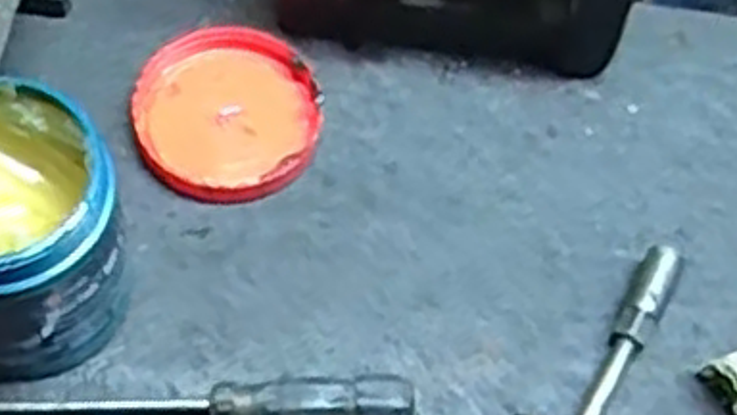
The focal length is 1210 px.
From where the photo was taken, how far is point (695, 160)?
2.024 feet

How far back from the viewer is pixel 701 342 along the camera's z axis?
56.0cm

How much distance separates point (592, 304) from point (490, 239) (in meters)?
0.055

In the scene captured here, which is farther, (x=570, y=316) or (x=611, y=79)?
(x=611, y=79)

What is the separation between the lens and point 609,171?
0.607 m

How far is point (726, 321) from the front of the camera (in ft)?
1.868

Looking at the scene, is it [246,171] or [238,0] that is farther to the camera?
[238,0]

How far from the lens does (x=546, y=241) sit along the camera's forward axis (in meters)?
0.581

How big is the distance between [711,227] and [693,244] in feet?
0.055

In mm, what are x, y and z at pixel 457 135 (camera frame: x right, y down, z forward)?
(44, -36, 606)

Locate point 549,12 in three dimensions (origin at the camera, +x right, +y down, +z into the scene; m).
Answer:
(0.087, -0.094, 0.596)

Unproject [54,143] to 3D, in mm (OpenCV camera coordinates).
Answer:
(-132, -27, 500)

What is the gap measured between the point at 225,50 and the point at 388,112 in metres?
0.087

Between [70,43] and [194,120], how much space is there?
0.281ft

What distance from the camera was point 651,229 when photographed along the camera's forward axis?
1.942ft

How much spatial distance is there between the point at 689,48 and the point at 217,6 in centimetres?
24.3

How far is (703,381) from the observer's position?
0.544 metres

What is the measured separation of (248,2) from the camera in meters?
0.639

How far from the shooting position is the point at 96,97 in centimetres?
60.1

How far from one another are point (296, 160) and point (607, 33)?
159 mm

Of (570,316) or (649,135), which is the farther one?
(649,135)
